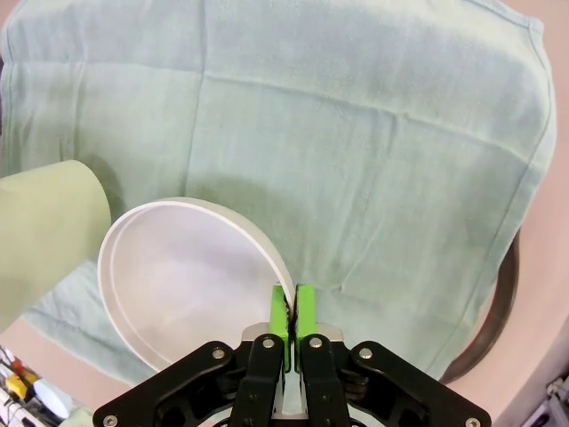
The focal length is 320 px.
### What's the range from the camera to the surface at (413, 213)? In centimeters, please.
About 16.8 cm from the camera.

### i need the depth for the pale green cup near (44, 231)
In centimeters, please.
I'd estimate 13.5 cm.

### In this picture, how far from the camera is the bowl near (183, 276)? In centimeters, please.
I'd estimate 18.2 cm.

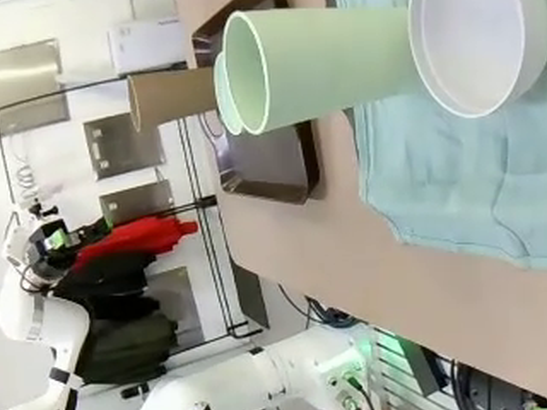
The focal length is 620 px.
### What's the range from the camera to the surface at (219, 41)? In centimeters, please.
About 100.2 cm from the camera.

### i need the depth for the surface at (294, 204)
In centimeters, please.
I'd estimate 79.2 cm.

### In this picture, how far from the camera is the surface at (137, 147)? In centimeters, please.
I'd estimate 429.1 cm.

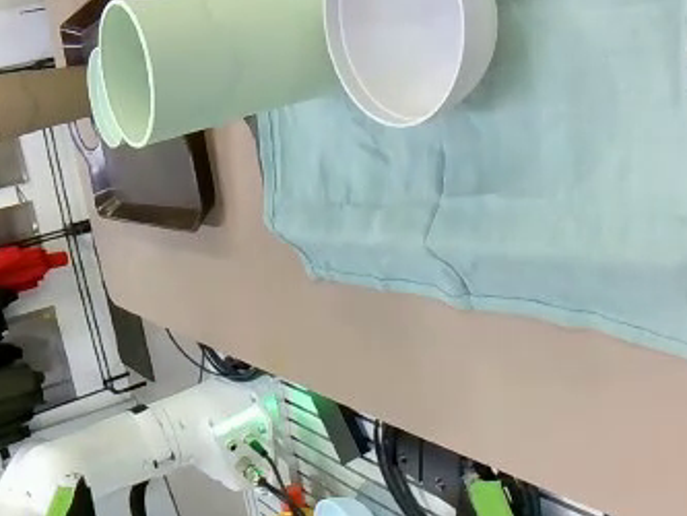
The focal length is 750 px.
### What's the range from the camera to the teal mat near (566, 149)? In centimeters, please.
About 36.4 cm from the camera.

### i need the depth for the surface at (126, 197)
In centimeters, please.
I'd estimate 98.6 cm.

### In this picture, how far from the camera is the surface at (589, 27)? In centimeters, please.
I'd estimate 33.9 cm.

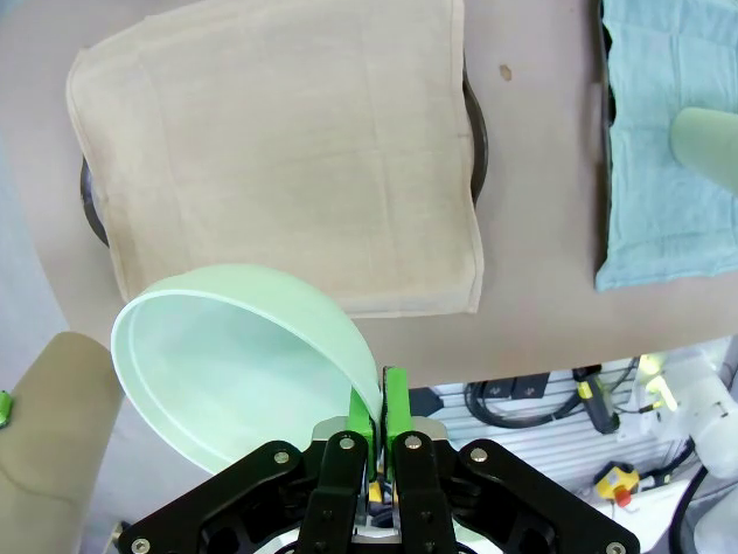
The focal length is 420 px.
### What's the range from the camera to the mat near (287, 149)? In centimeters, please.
About 39.0 cm from the camera.

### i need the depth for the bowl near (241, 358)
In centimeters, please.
I'd estimate 16.9 cm.

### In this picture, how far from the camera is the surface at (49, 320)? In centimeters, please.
I'd estimate 147.3 cm.

